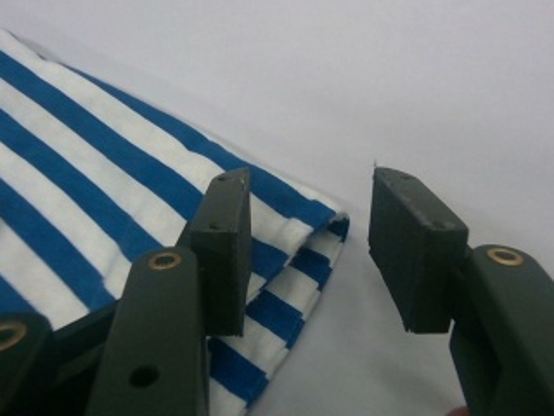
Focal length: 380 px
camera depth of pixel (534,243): 10.8 cm
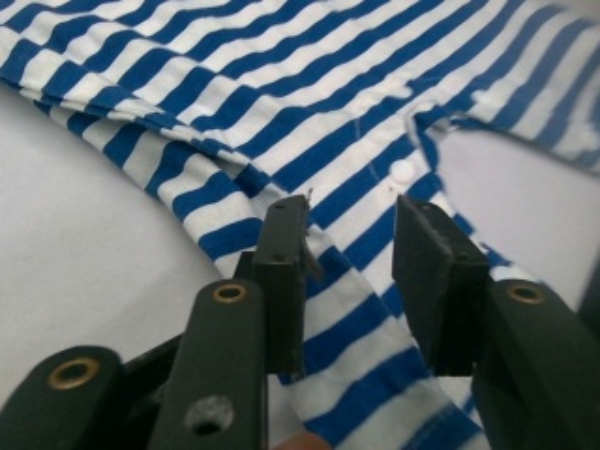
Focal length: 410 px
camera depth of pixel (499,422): 6.5 cm
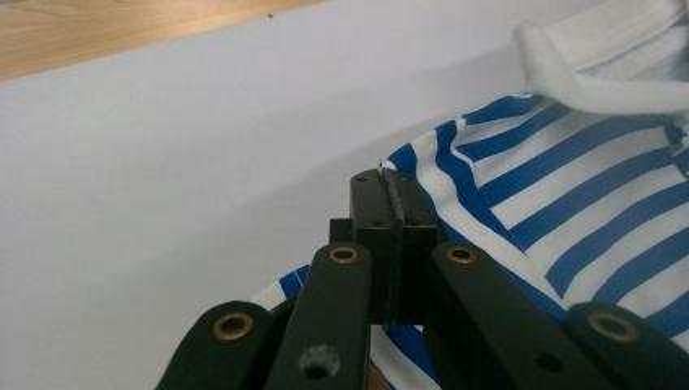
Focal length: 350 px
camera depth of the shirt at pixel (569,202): 16.0 cm
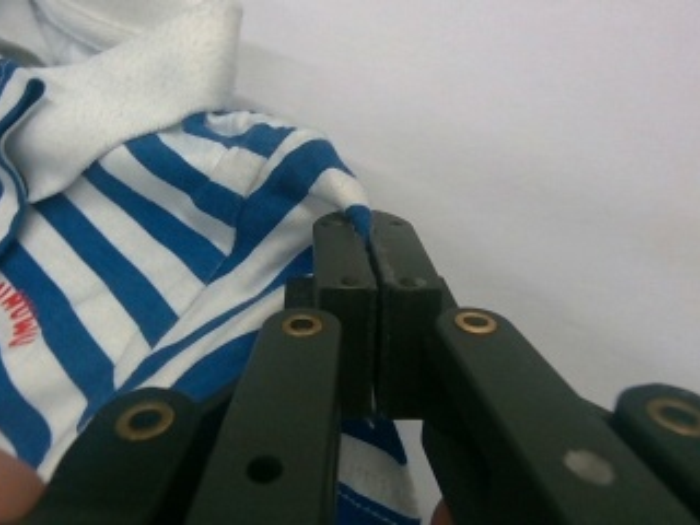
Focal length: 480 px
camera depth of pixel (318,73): 17.7 cm
